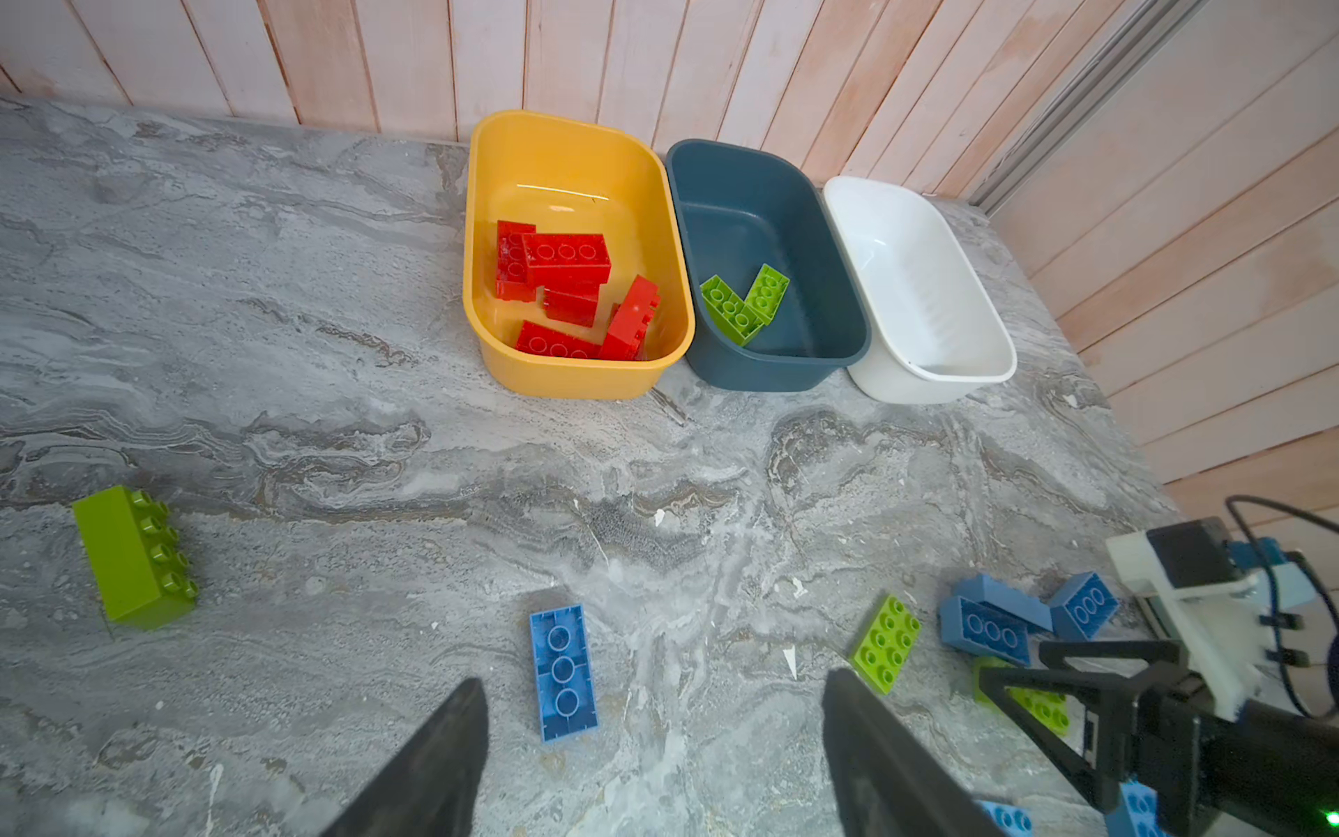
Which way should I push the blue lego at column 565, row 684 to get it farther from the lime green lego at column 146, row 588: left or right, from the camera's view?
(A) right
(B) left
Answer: A
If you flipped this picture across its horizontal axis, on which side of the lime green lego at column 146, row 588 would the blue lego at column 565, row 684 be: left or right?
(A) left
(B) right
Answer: B
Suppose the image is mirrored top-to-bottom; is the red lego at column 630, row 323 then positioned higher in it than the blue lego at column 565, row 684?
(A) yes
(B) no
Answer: B
